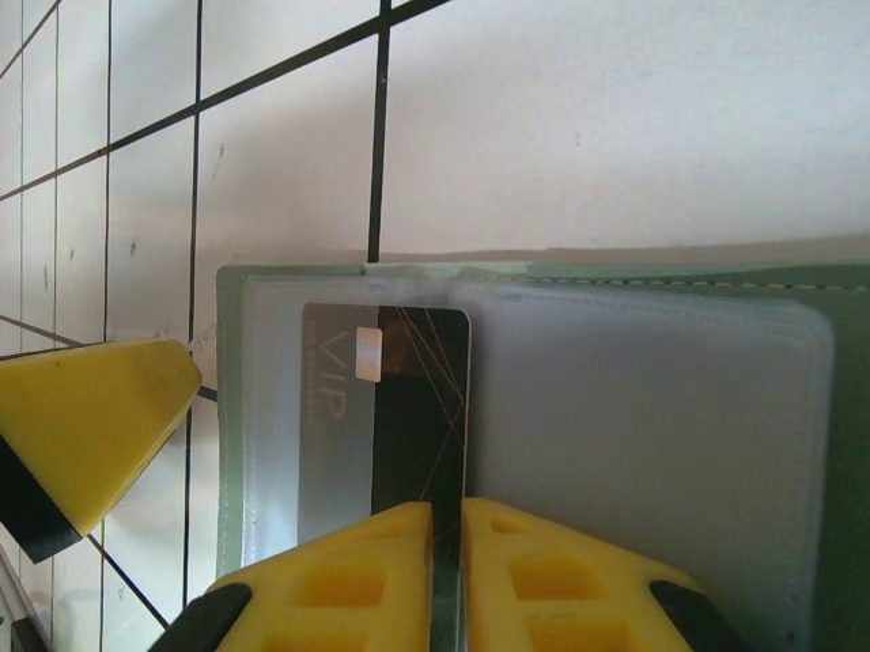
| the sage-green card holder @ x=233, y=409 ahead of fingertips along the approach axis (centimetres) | 6.8 |
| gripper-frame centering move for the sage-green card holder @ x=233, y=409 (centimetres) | 6.4 left / 2.2 down |
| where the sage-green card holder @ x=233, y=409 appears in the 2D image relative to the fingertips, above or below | above |
